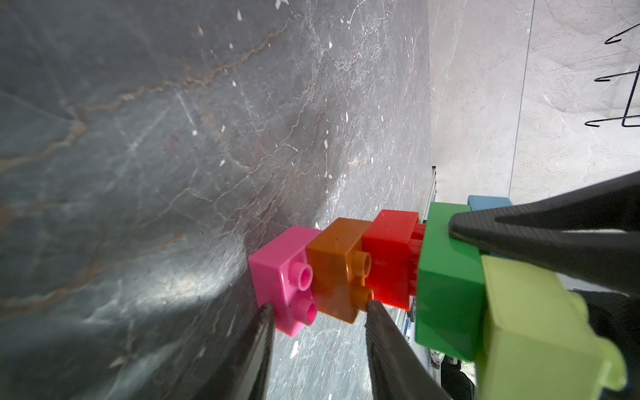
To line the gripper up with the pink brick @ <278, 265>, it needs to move 14 mm to the left.
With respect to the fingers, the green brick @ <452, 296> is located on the right.
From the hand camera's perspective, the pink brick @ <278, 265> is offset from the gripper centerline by 30 mm up.
